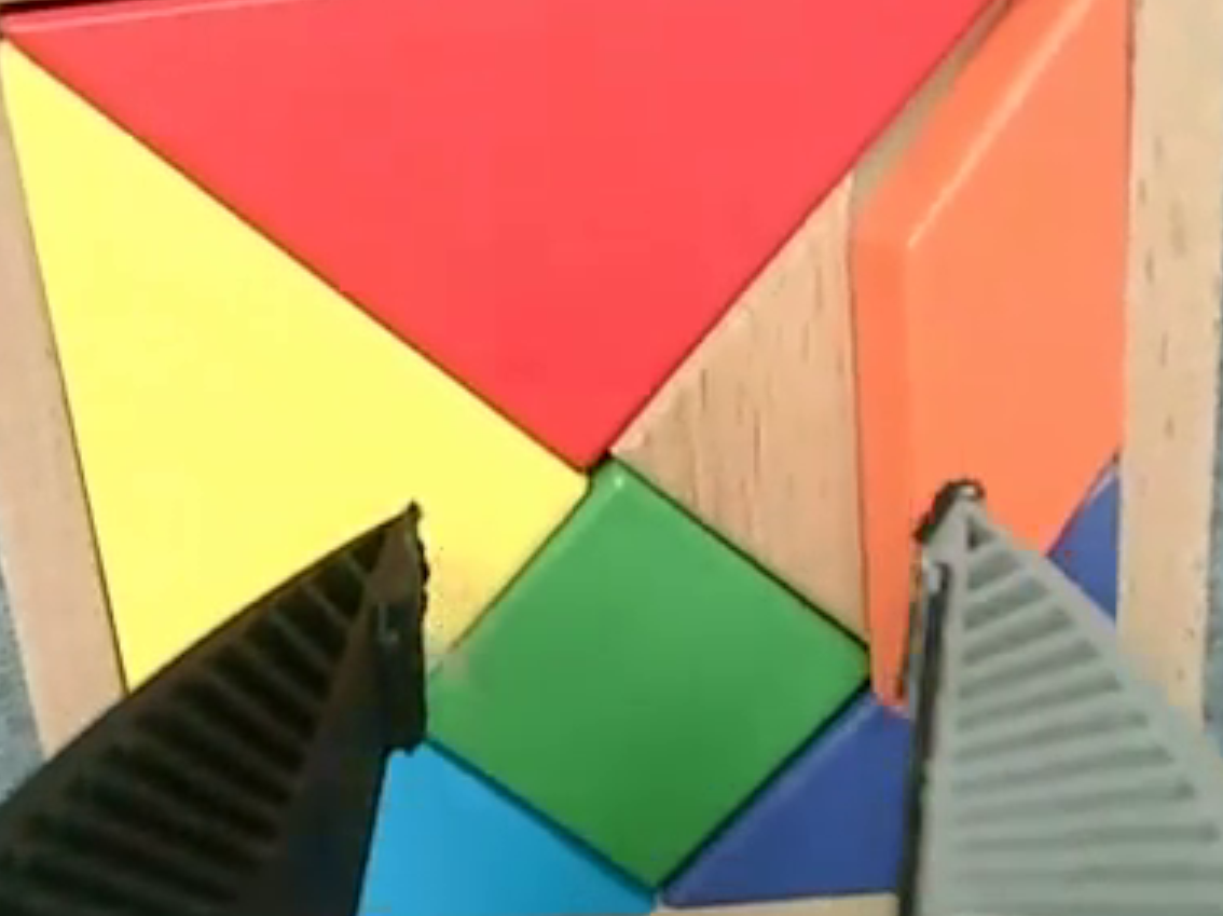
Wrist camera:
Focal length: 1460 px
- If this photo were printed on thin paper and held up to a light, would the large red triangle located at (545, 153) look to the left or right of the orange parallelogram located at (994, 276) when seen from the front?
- Left
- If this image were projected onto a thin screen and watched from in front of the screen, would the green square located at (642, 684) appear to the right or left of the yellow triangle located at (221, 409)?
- Right
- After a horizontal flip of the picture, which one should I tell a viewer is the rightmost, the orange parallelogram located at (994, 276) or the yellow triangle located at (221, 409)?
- The yellow triangle
